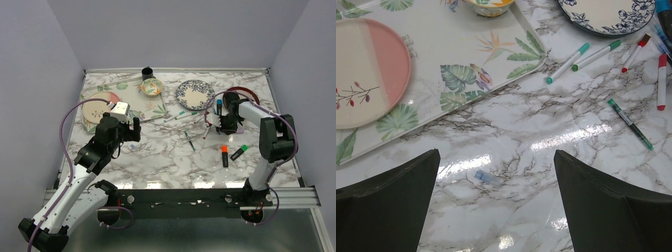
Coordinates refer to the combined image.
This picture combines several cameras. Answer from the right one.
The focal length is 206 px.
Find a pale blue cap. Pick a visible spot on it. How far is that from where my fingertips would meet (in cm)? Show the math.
Where the fingertips would meet: at (496, 154), depth: about 14.9 cm
Pale blue cap: at (487, 177), depth: about 33.3 cm
Ahead = object depth - fingertip depth = 33.3 - 14.9 = 18.4 cm
Right of the fingertips: about -2.3 cm
Down from the fingertips: about 6.0 cm
Distance = sqrt(ahead^2 + right^2 + down^2) = sqrt(18.4^2 + (-2.3)^2 + 6.0^2) = 19.5 cm
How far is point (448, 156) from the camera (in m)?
0.346
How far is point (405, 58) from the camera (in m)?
0.368
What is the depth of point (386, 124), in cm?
34.8
